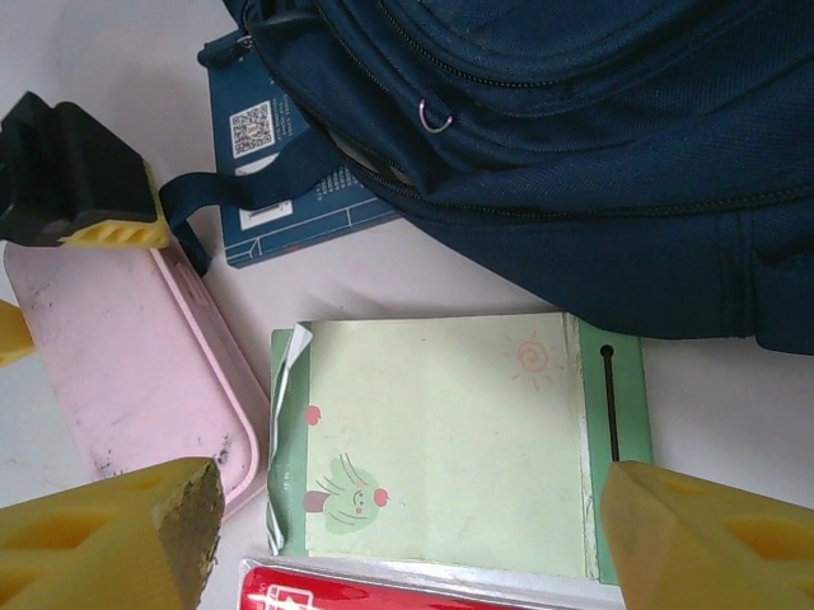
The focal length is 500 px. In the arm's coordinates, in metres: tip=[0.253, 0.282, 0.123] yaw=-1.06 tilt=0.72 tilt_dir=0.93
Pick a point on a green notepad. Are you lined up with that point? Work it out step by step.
Green notepad: pixel (447, 440)
Going straight down, the gripper lands at: (497, 441)
Gap right in the picture ≈ -0.018 m
Gap up in the picture ≈ 0.000 m
Picture right, in the arm's axes = (cos(yaw), sin(yaw)) = (cos(-1.06), sin(-1.06)) = (0.489, -0.872)
Picture up, in the arm's axes = (-sin(yaw), cos(yaw)) = (0.872, 0.489)
Move = gap right × picture right + gap up × picture up = -0.018 × (0.489, -0.872) + 0.000 × (0.872, 0.489) = (-0.009, 0.016) m
Goal = tip + move = (0.253, 0.282) + (-0.009, 0.016) = (0.244, 0.298) m
Length of the move = √((-0.009)² + 0.016²) = 0.018 m
Lined up (within 0.02 m)? 0.018 < 0.02, so yes
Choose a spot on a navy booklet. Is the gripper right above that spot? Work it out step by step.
Navy booklet: pixel (242, 93)
Going straight down, the gripper lands at: (497, 441)
Gap right in the picture ≈ -0.128 m
Gap up in the picture ≈ 0.170 m
Picture right, in the arm's axes = (cos(yaw), sin(yaw)) = (cos(-1.06), sin(-1.06)) = (0.489, -0.872)
Picture up, in the arm's axes = (-sin(yaw), cos(yaw)) = (0.872, 0.489)
Move = gap right × picture right + gap up × picture up = -0.128 × (0.489, -0.872) + 0.170 × (0.872, 0.489) = (0.086, 0.195) m
Goal = tip + move = (0.253, 0.282) + (0.086, 0.195) = (0.339, 0.477) m
Length of the move = √(0.086² + 0.195²) = 0.213 m
Lined up (within 0.02 m)? 0.213 ≥ 0.02, so no
